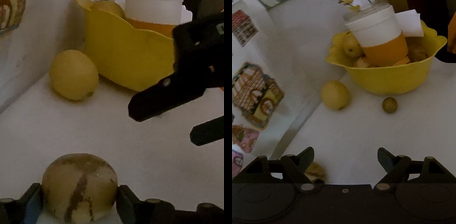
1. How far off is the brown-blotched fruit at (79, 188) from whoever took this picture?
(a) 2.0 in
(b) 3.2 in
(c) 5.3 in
c
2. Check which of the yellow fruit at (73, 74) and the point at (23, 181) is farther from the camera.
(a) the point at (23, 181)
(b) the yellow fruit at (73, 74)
b
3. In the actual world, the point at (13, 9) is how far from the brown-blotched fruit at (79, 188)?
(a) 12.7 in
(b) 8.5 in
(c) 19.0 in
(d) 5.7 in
d
